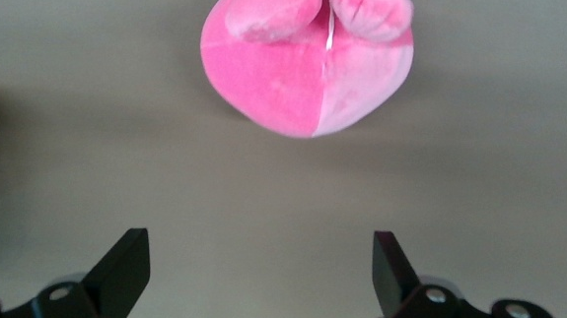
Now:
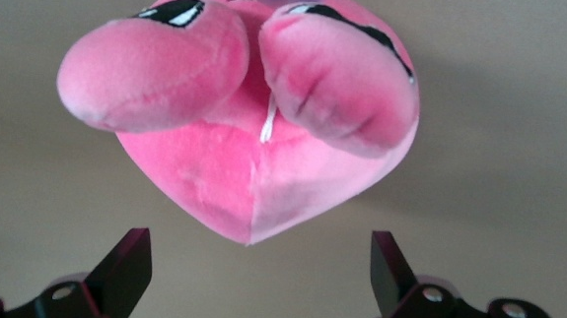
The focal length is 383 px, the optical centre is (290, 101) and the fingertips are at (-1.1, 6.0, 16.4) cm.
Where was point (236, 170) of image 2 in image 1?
[311, 72]
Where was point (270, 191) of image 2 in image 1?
[333, 81]
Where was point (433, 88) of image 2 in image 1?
[419, 34]
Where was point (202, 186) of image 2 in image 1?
[286, 91]
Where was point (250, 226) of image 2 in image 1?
[320, 112]
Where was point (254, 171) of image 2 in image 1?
[324, 67]
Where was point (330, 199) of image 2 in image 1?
[364, 95]
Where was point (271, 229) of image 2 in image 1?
[330, 119]
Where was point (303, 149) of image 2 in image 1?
[350, 53]
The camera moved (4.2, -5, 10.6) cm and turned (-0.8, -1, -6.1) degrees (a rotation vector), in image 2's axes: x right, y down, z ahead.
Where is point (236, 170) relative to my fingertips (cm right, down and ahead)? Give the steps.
In image 1: (311, 72)
Lens distortion: small
Without the rotation = (311, 72) rotated by (0.8, 1, 6.1) degrees = (321, 69)
Disparity in y = 69 − 170 = -101 px
Pixels from centre = 69 − 101 = -32 px
Depth = (focal length × move down − pixels from centre × move ahead) ÷ disparity = (383 × (-5) − (-32) × 10.6) ÷ (-101) = (-1915 − (-339.2)) ÷ (-101) = -1575.8 ÷ (-101) = 15.6 cm
Right of the camera = (x − centre x) × depth ÷ focal length = (236 − 290) × 15.6 ÷ 383 = -2.2 cm
Down from the camera = (y − centre y) × depth ÷ focal length = (170 − 101) × 15.6 ÷ 383 = 2.8 cm
From the fingertips = (right, down, depth) − fingertips = (-2.2, 2.8, 15.6) − (-1.1, 6.0, 16.4) = (-1.1, -3.2, -0.8) cm
Between the fingers? no
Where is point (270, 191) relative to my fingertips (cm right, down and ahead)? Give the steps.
In image 1: (333, 81)
Lens distortion: small
Without the rotation = (333, 81) rotated by (0.8, 1, 6.1) degrees = (342, 81)
Disparity in y = 81 − 191 = -110 px
Pixels from centre = 81 − 101 = -20 px
Depth = (focal length × move down − pixels from centre × move ahead) ÷ disparity = (383 × (-5) − (-20) × 10.6) ÷ (-110) = (-1915 − (-212)) ÷ (-110) = -1703 ÷ (-110) = 15.5 cm
Right of the camera = (x − centre x) × depth ÷ focal length = (270 − 290) × 15.5 ÷ 383 = -0.8 cm
Down from the camera = (y − centre y) × depth ÷ focal length = (191 − 101) × 15.5 ÷ 383 = 3.6 cm
From the fingertips = (right, down, depth) − fingertips = (-0.8, 3.6, 15.5) − (-1.1, 6.0, 16.4) = (0.3, -2.4, -0.9) cm
Between the fingers? no
